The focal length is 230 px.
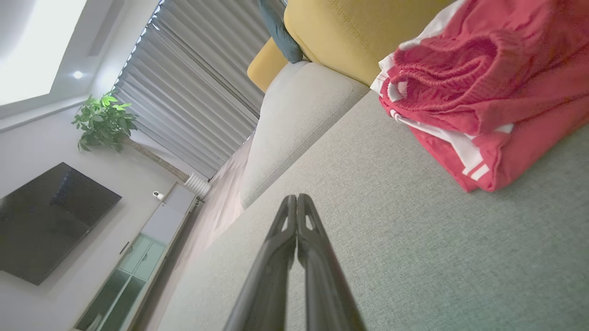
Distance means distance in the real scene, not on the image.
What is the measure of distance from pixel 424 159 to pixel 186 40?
4.04 metres

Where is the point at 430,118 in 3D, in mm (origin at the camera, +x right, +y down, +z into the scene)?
(122, -59, 201)

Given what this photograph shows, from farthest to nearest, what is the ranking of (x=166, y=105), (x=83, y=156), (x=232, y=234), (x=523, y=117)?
(x=166, y=105) → (x=83, y=156) → (x=232, y=234) → (x=523, y=117)

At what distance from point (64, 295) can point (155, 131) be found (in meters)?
2.81

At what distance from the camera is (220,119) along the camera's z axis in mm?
3833

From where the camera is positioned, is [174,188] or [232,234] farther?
[174,188]

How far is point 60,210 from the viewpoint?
7.089 ft

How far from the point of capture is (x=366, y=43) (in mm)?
505

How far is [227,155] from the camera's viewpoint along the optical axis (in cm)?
417.3

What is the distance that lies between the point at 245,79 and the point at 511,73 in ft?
12.69

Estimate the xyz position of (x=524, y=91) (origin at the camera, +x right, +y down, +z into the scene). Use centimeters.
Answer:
(15.8, -6.4, 14.8)

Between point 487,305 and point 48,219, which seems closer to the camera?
point 487,305

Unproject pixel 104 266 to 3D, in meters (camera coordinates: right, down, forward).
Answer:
(-1.909, 0.832, 2.206)

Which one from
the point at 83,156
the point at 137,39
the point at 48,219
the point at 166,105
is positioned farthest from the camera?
the point at 166,105

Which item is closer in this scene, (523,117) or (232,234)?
(523,117)

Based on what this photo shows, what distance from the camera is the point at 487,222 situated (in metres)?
0.15

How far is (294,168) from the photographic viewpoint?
1.542ft

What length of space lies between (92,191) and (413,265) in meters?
3.35

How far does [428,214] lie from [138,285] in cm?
261.1

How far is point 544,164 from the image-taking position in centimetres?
14.4

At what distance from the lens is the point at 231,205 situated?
2140 millimetres

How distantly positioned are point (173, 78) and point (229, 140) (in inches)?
49.78

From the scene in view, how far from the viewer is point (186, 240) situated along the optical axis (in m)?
2.73
